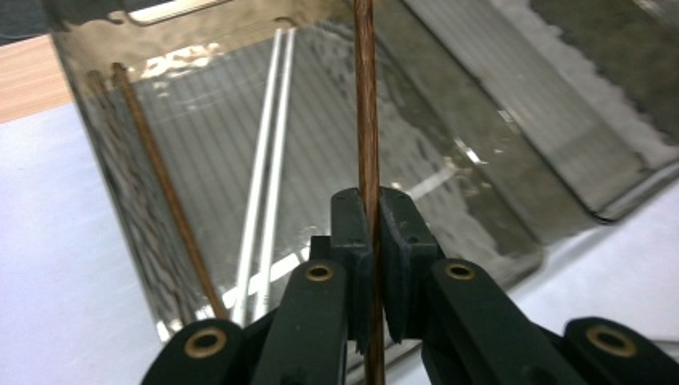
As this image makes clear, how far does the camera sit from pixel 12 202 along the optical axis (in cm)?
21.4

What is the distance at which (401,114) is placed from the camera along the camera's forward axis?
262 mm

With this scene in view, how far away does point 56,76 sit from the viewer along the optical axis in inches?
10.72

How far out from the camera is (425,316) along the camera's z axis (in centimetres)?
8.0

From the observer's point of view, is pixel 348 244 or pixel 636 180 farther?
pixel 636 180

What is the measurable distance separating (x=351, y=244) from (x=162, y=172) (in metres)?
0.192

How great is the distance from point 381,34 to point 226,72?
0.120 meters

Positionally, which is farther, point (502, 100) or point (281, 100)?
point (502, 100)

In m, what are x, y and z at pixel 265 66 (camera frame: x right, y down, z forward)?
(-0.058, -0.098, 0.270)

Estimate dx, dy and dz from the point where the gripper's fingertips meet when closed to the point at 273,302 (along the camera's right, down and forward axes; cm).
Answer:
(-4.8, 5.6, 8.9)

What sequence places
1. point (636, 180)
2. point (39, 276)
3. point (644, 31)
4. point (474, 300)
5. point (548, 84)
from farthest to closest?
point (548, 84) → point (636, 180) → point (644, 31) → point (39, 276) → point (474, 300)

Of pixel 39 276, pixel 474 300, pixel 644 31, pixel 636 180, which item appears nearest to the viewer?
pixel 474 300

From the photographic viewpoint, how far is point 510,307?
61 mm

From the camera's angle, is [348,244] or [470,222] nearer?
[348,244]

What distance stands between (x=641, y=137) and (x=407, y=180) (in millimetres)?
193

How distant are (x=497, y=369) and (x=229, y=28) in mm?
299

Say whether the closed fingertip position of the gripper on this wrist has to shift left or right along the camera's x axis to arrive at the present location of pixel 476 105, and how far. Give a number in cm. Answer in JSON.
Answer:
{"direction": "right", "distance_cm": 6.7}

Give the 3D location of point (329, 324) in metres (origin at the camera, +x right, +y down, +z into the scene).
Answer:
(-0.002, 0.022, 0.058)

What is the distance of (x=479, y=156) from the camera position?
21.0 centimetres

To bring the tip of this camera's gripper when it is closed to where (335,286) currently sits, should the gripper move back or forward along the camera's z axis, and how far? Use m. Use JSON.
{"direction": "back", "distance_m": 0.045}

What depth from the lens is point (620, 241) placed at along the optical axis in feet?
0.798

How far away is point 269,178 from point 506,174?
0.477 ft

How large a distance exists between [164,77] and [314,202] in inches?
5.89

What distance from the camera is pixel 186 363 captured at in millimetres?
52

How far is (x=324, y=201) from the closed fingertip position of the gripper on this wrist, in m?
0.120

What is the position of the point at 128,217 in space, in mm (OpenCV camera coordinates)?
(-90, 10, 147)

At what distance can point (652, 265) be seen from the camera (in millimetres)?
239
